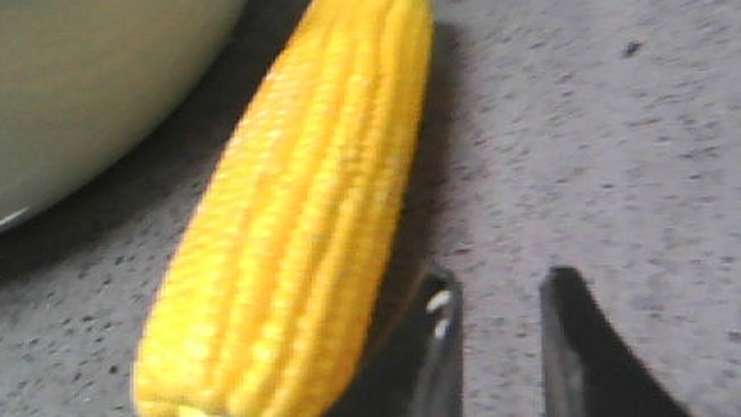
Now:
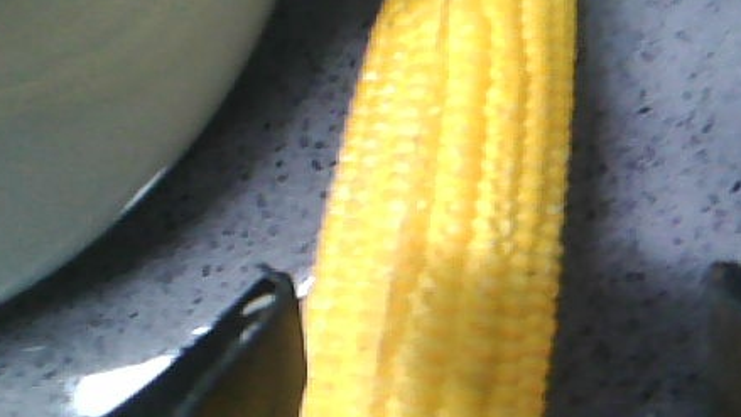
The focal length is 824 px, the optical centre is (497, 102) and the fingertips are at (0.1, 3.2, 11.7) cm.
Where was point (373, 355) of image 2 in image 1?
[238, 220]
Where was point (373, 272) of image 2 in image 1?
[248, 173]
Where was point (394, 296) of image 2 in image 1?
[260, 184]
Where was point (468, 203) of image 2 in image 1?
[325, 134]
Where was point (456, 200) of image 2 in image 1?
[317, 131]
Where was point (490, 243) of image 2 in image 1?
[338, 160]
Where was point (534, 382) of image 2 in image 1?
[365, 272]
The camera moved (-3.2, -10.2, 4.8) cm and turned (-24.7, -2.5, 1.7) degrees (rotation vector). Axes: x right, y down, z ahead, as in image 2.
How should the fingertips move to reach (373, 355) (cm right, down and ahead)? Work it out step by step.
Same point in image 1: (238, 220)
Lens distortion: small
With the camera's turn undone = (238, 220) rotated by (24.7, 2.5, -1.7) degrees = (269, -135)
Shift in y = -135 - 355 = -490 px
Pixels from centre = -135 - 102 = -237 px
Depth = (focal length × move down - pixels from centre × move ahead) / shift = (824 × (-10.2) - (-237) × 4.8) / (-490) = (-8404.8 - (-1137.6)) / (-490) = -7267.2 / (-490) = 14.8 cm
Right of the camera = (x - centre x) × depth / focal length = (373 - 497) × 14.8 / 824 = -2.2 cm
Down from the camera = (y - centre y) × depth / focal length = (355 - 102) × 14.8 / 824 = 4.5 cm
From the fingertips = (right, down, depth) - fingertips = (-2.2, 4.5, 14.8) - (0.1, 3.2, 11.7) = (-2.3, 1.3, 3.1) cm
Would closing now pinch that exact spot? no
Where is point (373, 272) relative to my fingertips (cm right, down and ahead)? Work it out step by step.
Same point in image 1: (248, 173)
Lens distortion: small
With the camera's turn undone = (248, 173) rotated by (24.7, 2.5, -1.7) degrees = (271, -185)
Shift in y = -185 - 272 = -457 px
Pixels from centre = -185 - 102 = -287 px
Depth = (focal length × move down - pixels from centre × move ahead) / shift = (824 × (-10.2) - (-287) × 4.8) / (-457) = (-8404.8 - (-1377.6)) / (-457) = -7027.2 / (-457) = 15.4 cm
Right of the camera = (x - centre x) × depth / focal length = (373 - 497) × 15.4 / 824 = -2.3 cm
Down from the camera = (y - centre y) × depth / focal length = (272 - 102) × 15.4 / 824 = 3.2 cm
From the fingertips = (right, down, depth) - fingertips = (-2.3, 3.2, 15.4) - (0.1, 3.2, 11.7) = (-2.4, 0.0, 3.7) cm
Would closing now pinch that exact spot? no
